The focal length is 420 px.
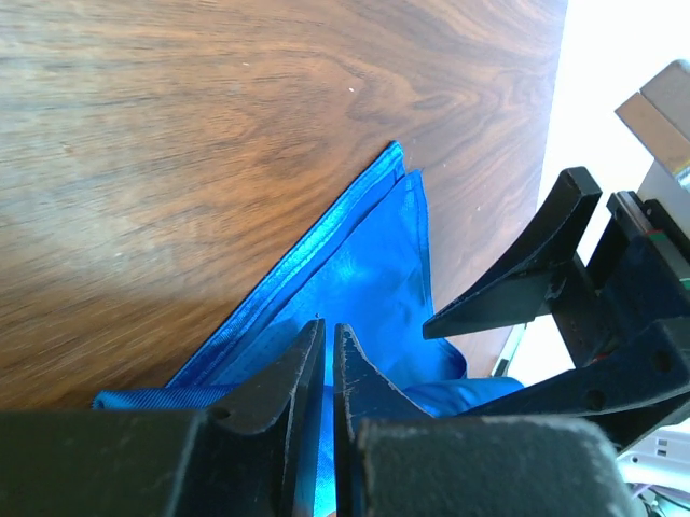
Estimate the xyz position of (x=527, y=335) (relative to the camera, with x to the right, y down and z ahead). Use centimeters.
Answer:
(34.6, 14.5, 82.5)

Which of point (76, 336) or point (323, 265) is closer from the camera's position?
point (76, 336)

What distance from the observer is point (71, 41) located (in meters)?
0.077

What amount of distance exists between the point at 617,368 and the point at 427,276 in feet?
0.388

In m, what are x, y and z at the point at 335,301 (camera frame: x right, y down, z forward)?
(-0.007, 0.016, 0.177)

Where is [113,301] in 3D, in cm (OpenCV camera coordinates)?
(-5.4, 0.9, 9.4)

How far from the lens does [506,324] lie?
255mm

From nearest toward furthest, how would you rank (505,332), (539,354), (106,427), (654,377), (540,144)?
(106,427) → (654,377) → (540,144) → (505,332) → (539,354)

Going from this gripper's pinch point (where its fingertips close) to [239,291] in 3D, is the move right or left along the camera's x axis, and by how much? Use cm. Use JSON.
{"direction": "left", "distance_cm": 2.6}

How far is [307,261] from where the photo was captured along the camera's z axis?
155mm

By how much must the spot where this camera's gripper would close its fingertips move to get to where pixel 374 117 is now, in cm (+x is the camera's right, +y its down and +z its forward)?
(1.8, -8.5, 2.9)

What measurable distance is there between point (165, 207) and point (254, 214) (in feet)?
0.101

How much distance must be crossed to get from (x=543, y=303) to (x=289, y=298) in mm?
164

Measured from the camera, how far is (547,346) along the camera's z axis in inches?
31.95

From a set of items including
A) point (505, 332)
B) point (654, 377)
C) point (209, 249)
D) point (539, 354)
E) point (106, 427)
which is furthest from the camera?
point (539, 354)

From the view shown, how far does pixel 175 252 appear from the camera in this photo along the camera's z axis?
10.6 centimetres

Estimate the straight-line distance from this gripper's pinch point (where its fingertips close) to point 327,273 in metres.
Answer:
0.027

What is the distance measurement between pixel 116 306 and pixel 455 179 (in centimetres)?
23.8

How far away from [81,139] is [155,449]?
7.4 cm

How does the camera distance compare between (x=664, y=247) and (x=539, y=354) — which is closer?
(x=664, y=247)

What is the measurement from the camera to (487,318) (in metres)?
0.246

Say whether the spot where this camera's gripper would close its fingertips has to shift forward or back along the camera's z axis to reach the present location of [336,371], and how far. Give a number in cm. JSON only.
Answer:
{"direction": "back", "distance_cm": 5.0}

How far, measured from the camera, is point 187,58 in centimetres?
9.8

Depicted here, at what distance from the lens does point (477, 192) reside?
341 mm

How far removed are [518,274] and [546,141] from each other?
1.601ft

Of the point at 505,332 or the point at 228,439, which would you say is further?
the point at 505,332

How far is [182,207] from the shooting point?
105 mm
